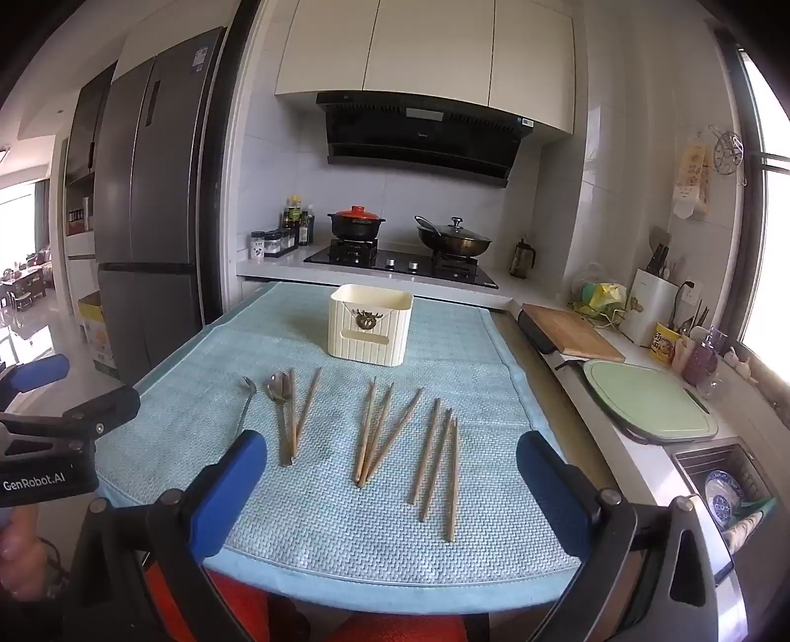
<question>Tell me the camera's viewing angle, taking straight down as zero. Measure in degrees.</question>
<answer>68°</answer>
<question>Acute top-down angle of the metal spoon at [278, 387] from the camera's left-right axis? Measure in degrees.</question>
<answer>75°</answer>
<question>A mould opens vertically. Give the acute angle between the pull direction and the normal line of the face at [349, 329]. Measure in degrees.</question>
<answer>88°</answer>
